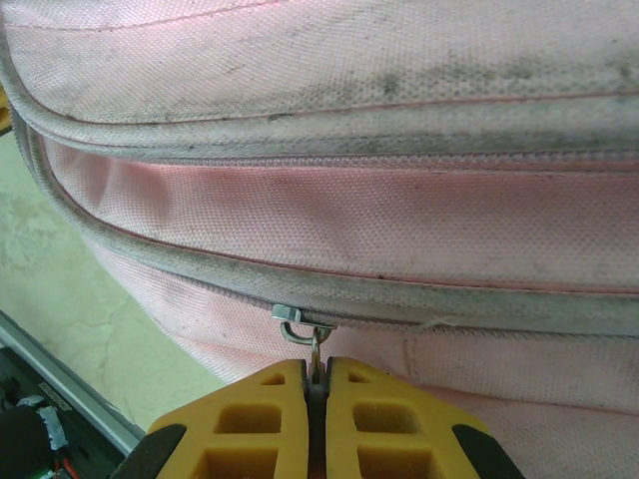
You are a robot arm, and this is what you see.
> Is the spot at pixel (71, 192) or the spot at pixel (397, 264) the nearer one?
The spot at pixel (397, 264) is closest.
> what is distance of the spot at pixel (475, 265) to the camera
The camera is 77 mm from the spot at pixel (475, 265).
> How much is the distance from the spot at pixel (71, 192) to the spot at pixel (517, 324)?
About 125 mm apart.
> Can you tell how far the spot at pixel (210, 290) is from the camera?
About 103 mm.
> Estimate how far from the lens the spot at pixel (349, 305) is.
The depth is 86 mm.
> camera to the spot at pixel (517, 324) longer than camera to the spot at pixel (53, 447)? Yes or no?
no
